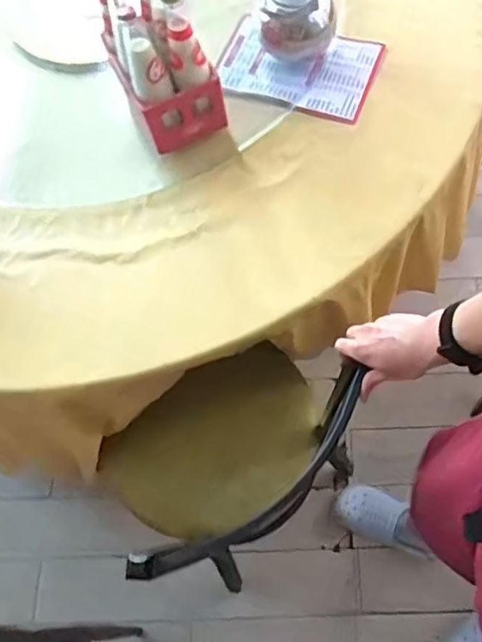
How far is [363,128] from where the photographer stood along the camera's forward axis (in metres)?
1.03

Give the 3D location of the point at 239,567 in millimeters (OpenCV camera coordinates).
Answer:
(-3, 613, 1416)

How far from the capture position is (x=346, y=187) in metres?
0.98

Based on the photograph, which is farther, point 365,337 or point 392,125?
point 392,125

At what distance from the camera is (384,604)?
133.2 centimetres

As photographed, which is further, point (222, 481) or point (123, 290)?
point (222, 481)

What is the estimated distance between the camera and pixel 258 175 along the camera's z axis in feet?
3.21

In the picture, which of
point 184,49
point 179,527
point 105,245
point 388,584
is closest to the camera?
point 184,49

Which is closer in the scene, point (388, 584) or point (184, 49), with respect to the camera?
point (184, 49)

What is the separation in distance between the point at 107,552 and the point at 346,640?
648mm

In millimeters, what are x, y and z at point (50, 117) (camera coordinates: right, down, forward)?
(-387, -418, 1278)

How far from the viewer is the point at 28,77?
4.025 feet

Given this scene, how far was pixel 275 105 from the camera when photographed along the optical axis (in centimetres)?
105.1

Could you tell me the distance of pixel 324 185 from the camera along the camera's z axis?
3.194 ft

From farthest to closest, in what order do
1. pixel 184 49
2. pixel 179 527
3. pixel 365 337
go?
pixel 179 527
pixel 184 49
pixel 365 337

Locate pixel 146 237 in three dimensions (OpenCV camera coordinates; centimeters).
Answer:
(-15.0, -13.4, 97.1)

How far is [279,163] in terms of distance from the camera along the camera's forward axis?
1.00 metres

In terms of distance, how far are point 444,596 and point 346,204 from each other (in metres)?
0.96

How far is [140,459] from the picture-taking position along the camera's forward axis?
112.7 cm

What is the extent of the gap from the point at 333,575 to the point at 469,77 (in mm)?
1143

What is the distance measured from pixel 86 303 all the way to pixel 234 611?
2.905 feet

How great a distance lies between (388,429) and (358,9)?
98.9 cm

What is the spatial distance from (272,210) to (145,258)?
217 mm
